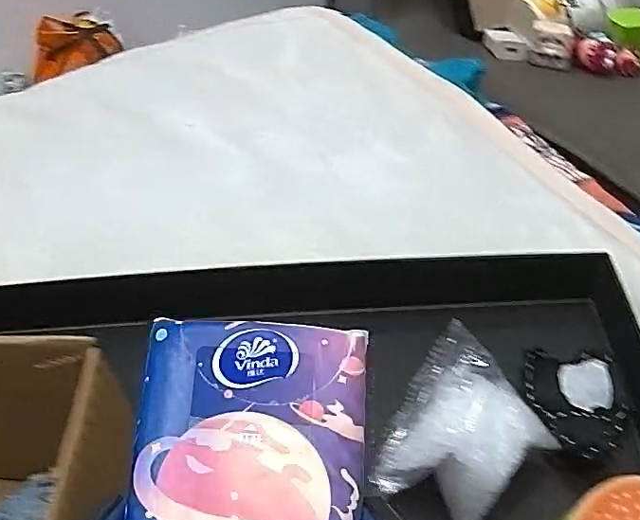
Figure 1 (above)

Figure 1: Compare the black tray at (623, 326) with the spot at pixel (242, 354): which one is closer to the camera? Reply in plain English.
The spot at pixel (242, 354) is closer.
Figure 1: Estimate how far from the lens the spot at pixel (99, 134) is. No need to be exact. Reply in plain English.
Its depth is about 57 cm.
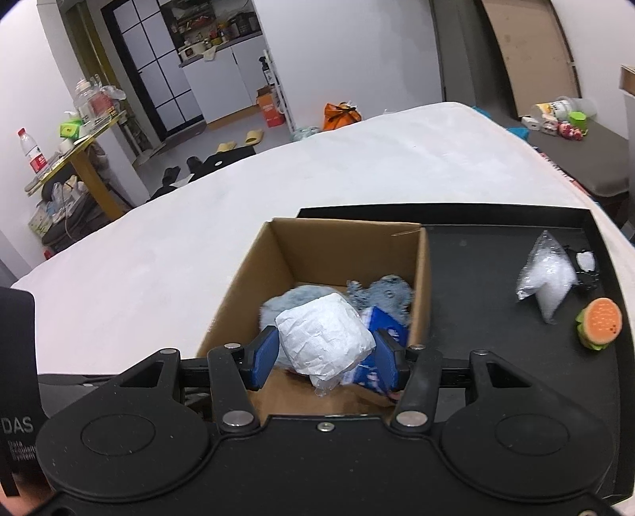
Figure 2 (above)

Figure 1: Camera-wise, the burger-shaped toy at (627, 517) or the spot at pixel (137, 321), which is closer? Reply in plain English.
Pretty sure it's the burger-shaped toy at (627, 517).
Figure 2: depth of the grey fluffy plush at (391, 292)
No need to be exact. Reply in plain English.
Close to 28 cm.
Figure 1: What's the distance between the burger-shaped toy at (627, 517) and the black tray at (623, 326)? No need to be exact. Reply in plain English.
Roughly 11 cm.
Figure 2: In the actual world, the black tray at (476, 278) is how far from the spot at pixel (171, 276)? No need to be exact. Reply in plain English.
Around 45 cm.
